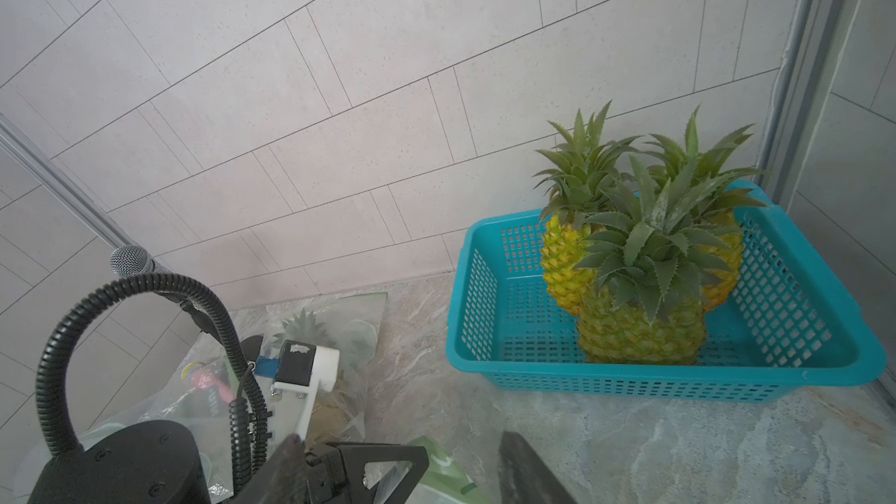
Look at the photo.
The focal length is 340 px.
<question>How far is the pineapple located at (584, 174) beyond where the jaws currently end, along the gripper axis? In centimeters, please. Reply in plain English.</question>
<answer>Along the tool axis, the pineapple located at (584, 174) sits beyond the tool tip by 30.0 cm.</answer>
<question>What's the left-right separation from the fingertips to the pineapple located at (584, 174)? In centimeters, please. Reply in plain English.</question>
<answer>The left-right offset of the pineapple located at (584, 174) with respect to the end effector is 19.4 cm to the right.</answer>
